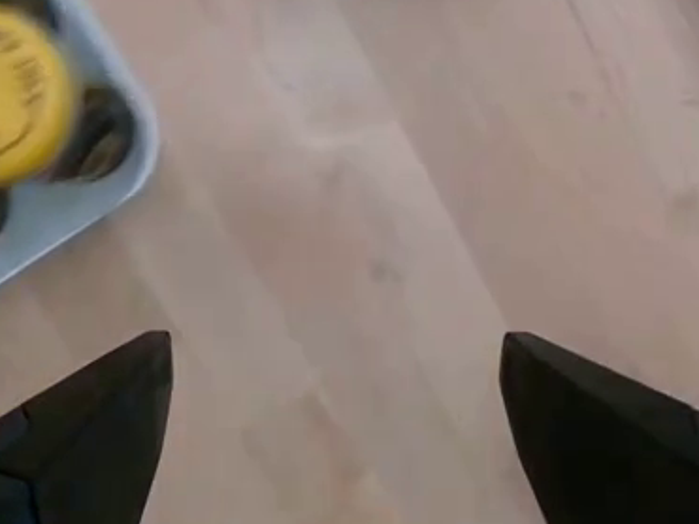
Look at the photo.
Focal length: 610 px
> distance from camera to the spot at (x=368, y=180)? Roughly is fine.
29 centimeters.
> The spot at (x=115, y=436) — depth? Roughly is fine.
8 centimeters.
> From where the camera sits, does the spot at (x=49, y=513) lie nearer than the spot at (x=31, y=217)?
Yes.
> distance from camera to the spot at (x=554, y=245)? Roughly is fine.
31 centimeters.
